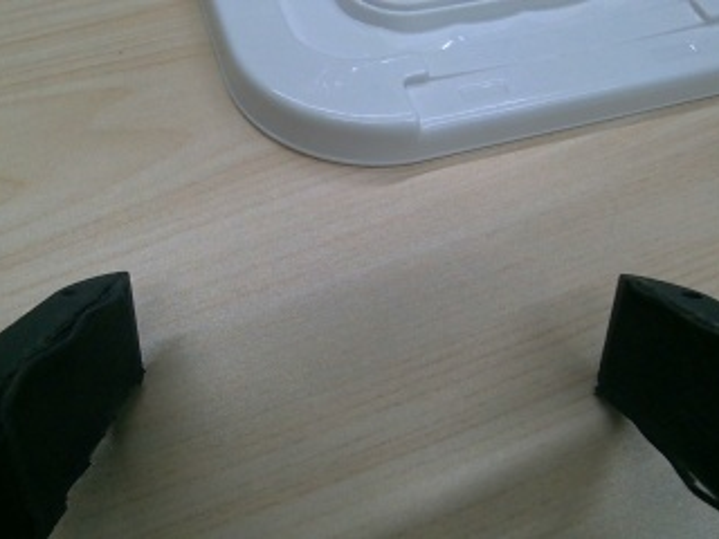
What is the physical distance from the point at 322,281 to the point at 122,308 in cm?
4.3

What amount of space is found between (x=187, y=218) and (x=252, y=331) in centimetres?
3.3

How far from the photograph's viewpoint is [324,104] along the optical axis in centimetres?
11.4

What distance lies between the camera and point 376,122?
11.3 cm

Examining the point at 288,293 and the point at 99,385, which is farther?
the point at 288,293

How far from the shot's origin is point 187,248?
109 mm

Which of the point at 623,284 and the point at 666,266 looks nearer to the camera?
the point at 623,284

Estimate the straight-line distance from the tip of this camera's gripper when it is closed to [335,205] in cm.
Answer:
2.4

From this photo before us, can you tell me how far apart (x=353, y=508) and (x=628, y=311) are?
0.058m

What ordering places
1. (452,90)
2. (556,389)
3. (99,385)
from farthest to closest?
1. (452,90)
2. (556,389)
3. (99,385)

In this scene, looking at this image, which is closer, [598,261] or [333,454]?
[333,454]

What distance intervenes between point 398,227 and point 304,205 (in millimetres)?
23

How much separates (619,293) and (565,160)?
5.3cm

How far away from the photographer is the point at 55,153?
0.391 feet

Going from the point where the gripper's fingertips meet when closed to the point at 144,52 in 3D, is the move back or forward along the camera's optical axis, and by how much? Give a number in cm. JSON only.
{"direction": "forward", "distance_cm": 2.2}

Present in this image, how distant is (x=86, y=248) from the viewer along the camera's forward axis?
10.8 cm

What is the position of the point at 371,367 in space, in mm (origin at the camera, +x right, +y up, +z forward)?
(2, -20, 100)

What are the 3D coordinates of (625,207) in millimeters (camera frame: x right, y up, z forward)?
(63, 15, 120)

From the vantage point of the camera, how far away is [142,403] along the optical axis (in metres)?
0.094

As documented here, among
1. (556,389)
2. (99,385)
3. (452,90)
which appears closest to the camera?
(99,385)

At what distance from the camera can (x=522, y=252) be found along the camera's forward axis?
0.113 metres

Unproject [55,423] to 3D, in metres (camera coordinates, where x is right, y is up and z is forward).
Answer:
(-0.041, -0.021, 0.062)

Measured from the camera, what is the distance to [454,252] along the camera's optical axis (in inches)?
4.42

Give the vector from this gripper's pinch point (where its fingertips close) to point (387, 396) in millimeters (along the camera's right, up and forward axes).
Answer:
(4, -18, -17)

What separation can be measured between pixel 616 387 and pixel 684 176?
0.066 m

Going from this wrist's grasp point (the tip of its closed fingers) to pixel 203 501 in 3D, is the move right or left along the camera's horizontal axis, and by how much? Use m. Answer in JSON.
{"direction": "left", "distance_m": 0.030}

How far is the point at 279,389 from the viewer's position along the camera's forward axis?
0.097 metres
